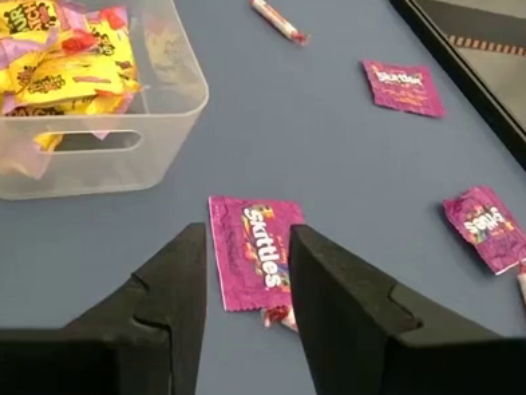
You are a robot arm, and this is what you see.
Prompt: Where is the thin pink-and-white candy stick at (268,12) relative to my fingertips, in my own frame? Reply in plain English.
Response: 2.1 inches to the right, 1.7 inches up and 16.3 inches forward.

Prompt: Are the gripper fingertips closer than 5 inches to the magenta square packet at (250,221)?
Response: no

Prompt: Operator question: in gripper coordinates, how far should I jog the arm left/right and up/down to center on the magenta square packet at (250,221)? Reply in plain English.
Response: Shift 0.7 inches to the right and 3.6 inches down.

